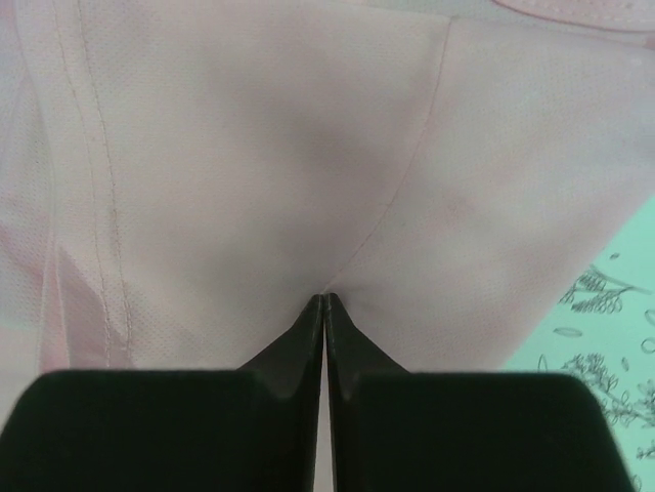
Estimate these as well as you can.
Which is closest to the camera between the spot at pixel (x=290, y=36) and the spot at pixel (x=59, y=367)? -> The spot at pixel (x=290, y=36).
Depth of the spot at pixel (x=249, y=298) from the viewer? Give it in millimetres. -> Around 147 mm.
What is the depth value of the spot at pixel (x=354, y=297)? Give it in millimetres. -> Around 147 mm.
What's the depth to the spot at pixel (x=131, y=268)? Give it in millimetres. -> Around 140 mm.
How far from the camera would you say the spot at pixel (x=500, y=256) is? Give it in millimetres. -> Around 143 mm.
What's the range from the camera to the spot at pixel (x=92, y=117)? Give it in millimetres. -> Around 130 mm.
